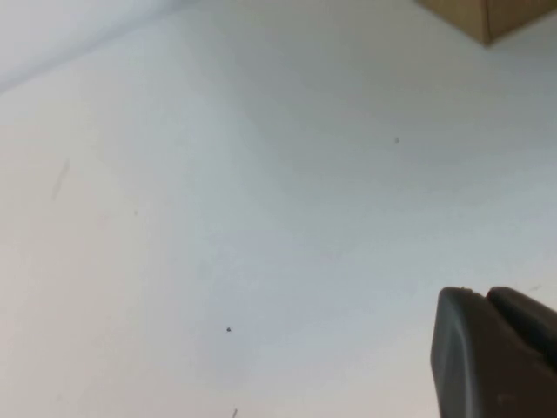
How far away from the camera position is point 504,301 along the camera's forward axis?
106mm

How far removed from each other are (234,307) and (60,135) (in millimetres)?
332

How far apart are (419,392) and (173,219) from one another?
0.214m

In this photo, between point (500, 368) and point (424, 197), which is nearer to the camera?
point (500, 368)

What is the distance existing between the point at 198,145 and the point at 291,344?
219 millimetres

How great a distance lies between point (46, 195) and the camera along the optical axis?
465mm

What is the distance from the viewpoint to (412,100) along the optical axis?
38.1cm

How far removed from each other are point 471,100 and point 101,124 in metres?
0.348

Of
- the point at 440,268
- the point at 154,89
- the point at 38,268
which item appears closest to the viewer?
the point at 440,268

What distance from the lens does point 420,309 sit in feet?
0.856

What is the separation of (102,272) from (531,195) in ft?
0.899

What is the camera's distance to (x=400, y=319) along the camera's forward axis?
26.1 centimetres

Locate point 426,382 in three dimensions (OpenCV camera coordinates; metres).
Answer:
(0.068, 0.074, 0.235)

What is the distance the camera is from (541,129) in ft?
1.046

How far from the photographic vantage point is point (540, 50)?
37.1 cm

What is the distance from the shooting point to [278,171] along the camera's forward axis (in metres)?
0.377

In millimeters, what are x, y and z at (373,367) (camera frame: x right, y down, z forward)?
(47, 71, 248)

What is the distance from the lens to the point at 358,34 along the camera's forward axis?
18.69 inches

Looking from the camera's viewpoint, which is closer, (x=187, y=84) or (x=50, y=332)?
(x=50, y=332)

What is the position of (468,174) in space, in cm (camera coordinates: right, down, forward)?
(11.6, -2.4, 31.3)

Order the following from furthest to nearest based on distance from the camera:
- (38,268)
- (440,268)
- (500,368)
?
1. (38,268)
2. (440,268)
3. (500,368)

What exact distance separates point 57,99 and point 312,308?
45.6 cm

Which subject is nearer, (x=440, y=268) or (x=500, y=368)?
(x=500, y=368)
